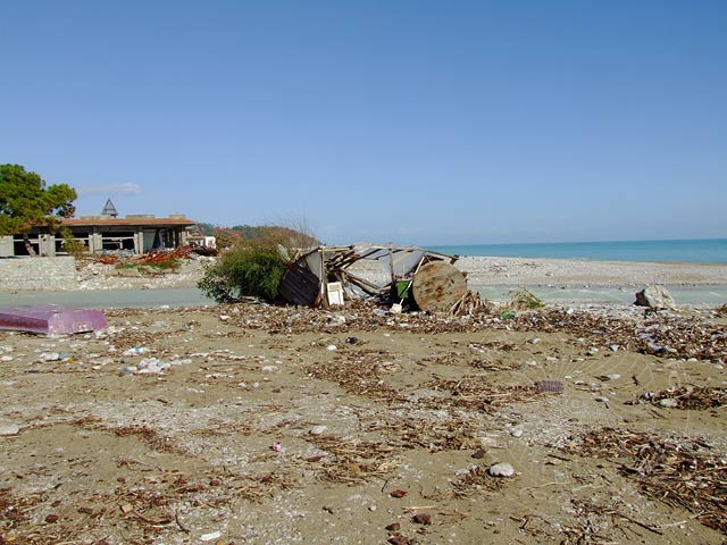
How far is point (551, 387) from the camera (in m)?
6.586
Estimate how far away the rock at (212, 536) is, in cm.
338.7
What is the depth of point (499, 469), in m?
4.215
